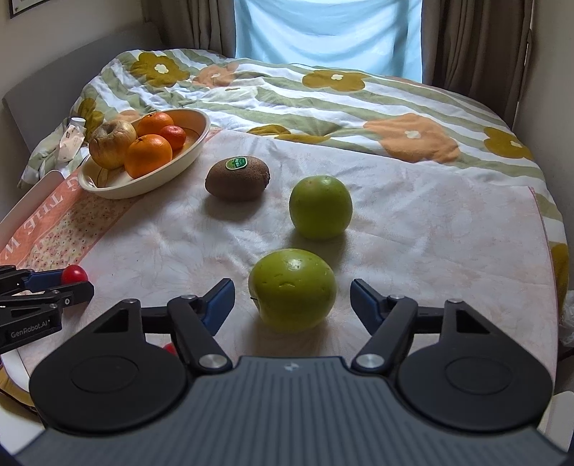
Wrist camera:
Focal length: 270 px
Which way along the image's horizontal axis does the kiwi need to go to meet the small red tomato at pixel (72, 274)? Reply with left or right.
left
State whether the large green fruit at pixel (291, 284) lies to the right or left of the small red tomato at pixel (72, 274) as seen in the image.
right
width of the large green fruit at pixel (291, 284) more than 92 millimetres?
No
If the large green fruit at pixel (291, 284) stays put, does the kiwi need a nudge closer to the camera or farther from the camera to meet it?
closer
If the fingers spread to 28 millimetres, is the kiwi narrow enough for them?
No
